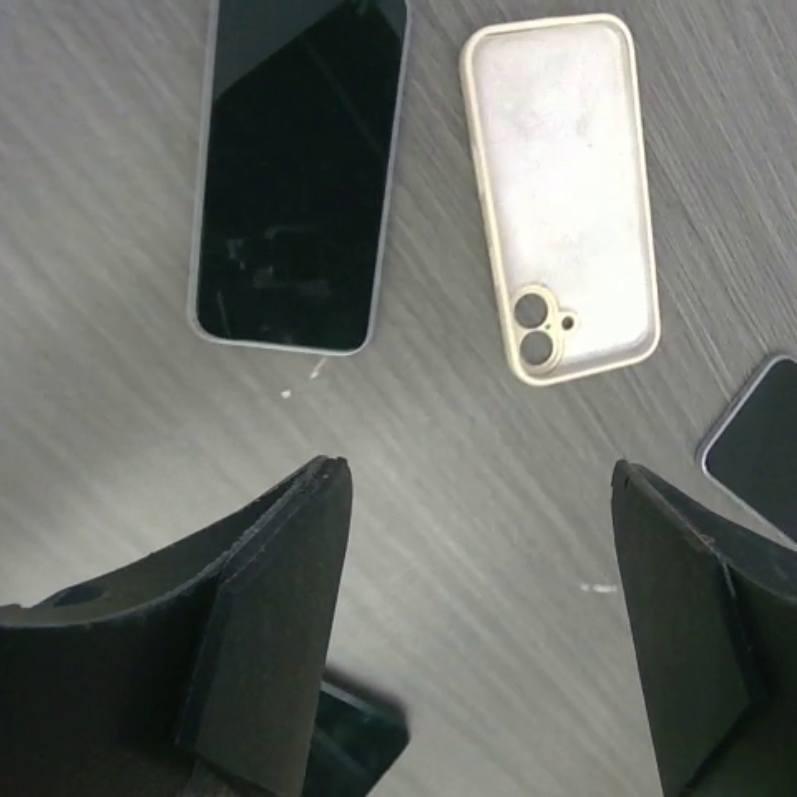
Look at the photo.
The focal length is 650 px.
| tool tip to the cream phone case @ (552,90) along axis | 0.206 m. |
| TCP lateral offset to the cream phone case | Right 0.031 m. |
